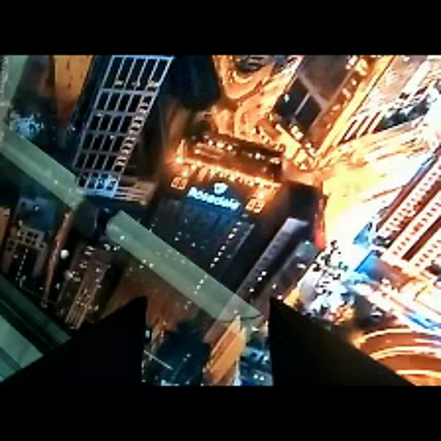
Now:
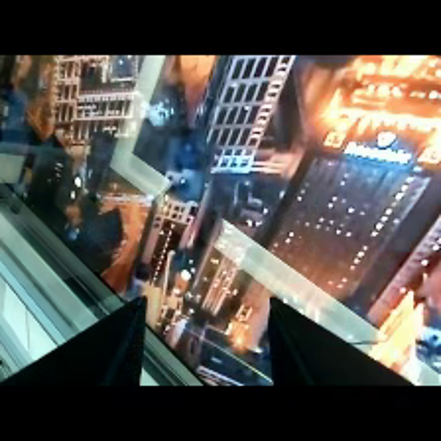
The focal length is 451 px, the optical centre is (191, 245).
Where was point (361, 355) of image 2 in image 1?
on the gripper
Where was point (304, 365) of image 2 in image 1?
on the gripper
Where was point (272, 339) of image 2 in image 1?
on the gripper
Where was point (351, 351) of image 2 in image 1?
on the gripper
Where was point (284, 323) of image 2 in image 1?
on the gripper
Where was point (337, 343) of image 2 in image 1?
on the gripper
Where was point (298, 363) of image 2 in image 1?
on the gripper
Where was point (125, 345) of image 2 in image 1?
on the gripper
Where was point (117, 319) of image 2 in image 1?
on the gripper
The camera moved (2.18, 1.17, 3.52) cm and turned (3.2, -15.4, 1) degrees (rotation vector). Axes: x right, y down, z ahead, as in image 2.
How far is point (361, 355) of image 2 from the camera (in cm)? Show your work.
In image 1: it moves with the camera, so can't triangulate
Estimated depth ≈ 12.5 cm
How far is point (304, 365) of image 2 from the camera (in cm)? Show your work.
In image 1: it moves with the camera, so can't triangulate
Estimated depth ≈ 13.2 cm
